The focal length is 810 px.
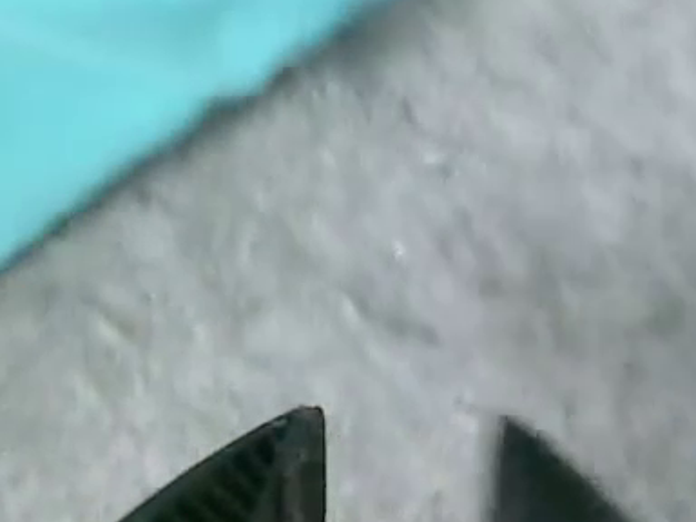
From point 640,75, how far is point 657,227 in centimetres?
3.5

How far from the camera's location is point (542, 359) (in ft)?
0.642

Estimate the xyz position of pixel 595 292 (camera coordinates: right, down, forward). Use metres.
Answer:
(0.059, 0.008, 0.192)

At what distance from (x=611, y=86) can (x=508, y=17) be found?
28 millimetres

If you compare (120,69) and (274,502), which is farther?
(120,69)

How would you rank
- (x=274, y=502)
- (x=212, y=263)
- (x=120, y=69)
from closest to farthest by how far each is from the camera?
(x=274, y=502)
(x=120, y=69)
(x=212, y=263)

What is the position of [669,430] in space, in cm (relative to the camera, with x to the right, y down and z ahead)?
(8.1, 4.3, 20.1)

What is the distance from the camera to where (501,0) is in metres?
0.175

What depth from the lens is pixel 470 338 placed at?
0.194 meters

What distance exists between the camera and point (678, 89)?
18.1 centimetres

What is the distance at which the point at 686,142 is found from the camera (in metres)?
0.184

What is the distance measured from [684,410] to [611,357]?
0.024 meters

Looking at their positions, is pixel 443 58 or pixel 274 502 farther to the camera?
pixel 443 58

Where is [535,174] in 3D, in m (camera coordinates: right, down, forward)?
(0.042, -0.019, 0.185)

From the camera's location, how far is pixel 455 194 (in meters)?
0.185

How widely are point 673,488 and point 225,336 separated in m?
0.120

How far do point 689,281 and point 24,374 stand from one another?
0.158 meters

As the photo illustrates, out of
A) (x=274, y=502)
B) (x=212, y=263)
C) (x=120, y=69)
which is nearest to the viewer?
(x=274, y=502)

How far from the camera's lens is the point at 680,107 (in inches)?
7.16

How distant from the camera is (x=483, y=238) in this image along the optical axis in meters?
0.188

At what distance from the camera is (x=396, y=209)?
0.609 ft

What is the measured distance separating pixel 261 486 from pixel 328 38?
0.332ft

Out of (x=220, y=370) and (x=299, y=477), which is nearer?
(x=299, y=477)
